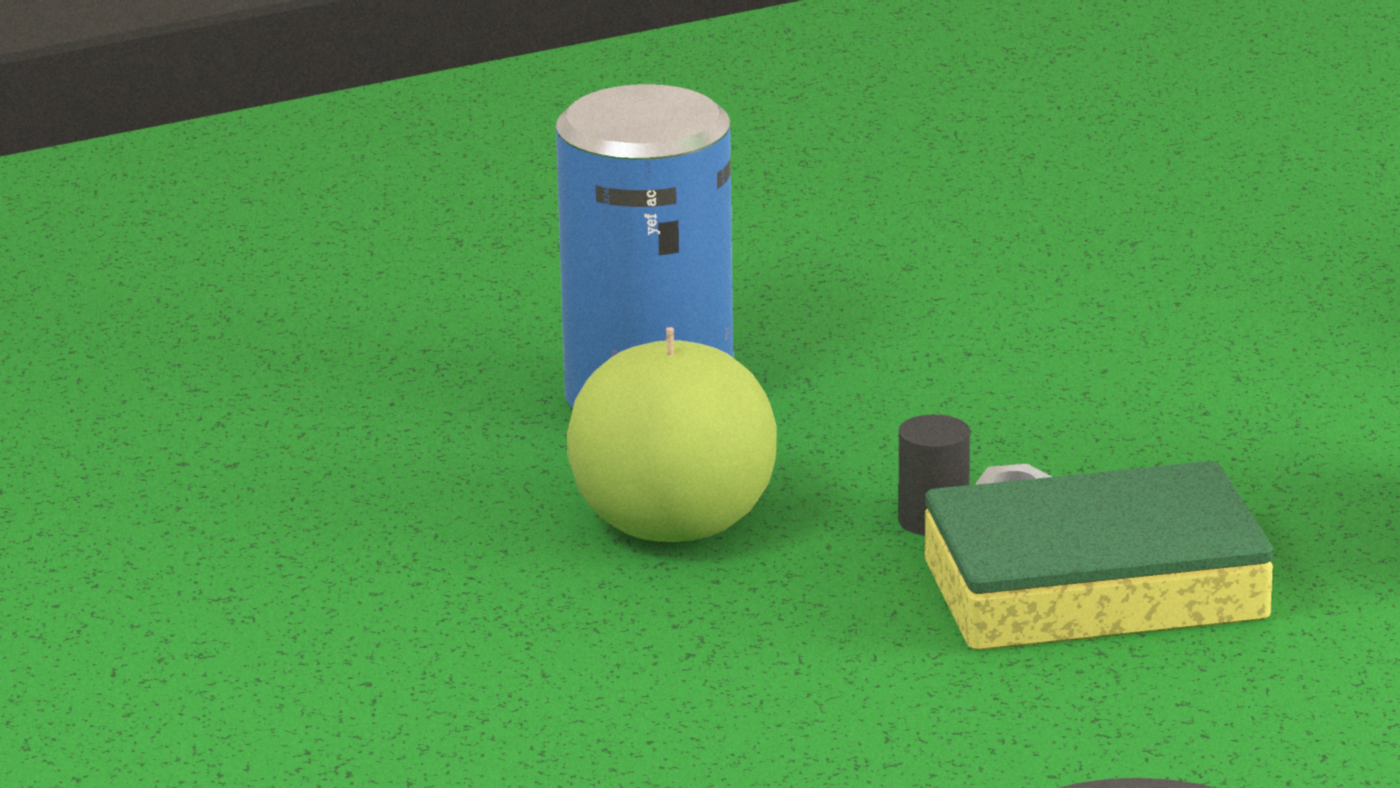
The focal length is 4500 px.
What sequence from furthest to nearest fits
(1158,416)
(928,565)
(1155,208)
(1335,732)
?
(1155,208), (1158,416), (928,565), (1335,732)

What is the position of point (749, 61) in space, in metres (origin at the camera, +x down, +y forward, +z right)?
(-0.153, 2.079, 0.023)

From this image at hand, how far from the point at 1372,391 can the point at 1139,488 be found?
17.3 cm

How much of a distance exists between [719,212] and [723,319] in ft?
0.15

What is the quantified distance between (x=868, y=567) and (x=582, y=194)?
18.4 centimetres

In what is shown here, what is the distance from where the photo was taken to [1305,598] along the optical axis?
1.61 m

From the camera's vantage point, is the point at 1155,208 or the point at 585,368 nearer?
the point at 585,368

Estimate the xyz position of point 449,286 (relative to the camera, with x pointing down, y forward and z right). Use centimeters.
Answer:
(-4.4, 186.2, -10.4)

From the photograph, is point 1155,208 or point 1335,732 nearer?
point 1335,732

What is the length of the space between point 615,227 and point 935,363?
0.17 meters

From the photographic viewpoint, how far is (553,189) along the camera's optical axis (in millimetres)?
1950

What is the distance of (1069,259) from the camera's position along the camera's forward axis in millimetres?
1876

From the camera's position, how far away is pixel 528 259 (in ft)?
6.18

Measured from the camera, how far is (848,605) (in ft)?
5.29

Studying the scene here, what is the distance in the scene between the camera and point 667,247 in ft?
5.57

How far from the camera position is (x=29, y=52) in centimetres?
250.4

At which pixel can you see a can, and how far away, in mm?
(642,224), 1692 mm

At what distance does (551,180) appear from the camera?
1.96 m
